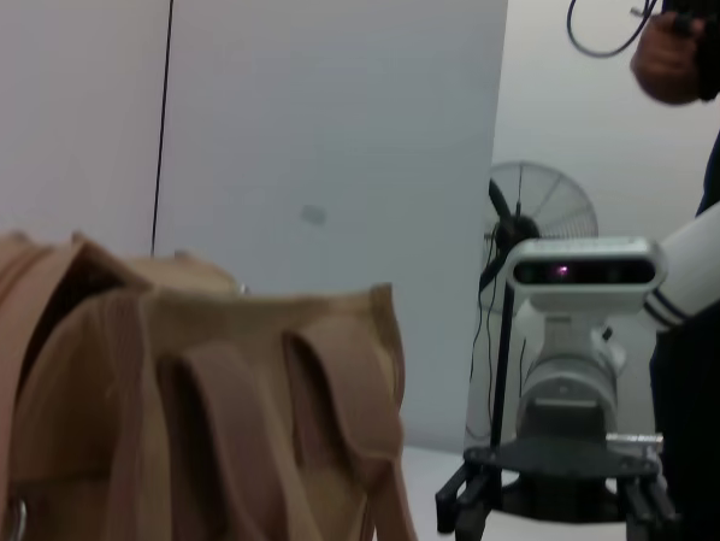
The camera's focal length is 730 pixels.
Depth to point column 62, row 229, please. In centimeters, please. Approximately 74.9 cm.
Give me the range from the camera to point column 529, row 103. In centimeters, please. Roughly 258.3 cm from the viewpoint.
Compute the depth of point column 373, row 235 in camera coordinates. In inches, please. Point column 373, row 235 sits about 34.6 in away.
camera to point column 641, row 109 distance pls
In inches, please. The camera is 99.7 in from point column 641, row 109.
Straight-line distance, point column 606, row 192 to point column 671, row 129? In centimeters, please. ~29.5 cm
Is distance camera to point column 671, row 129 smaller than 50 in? no
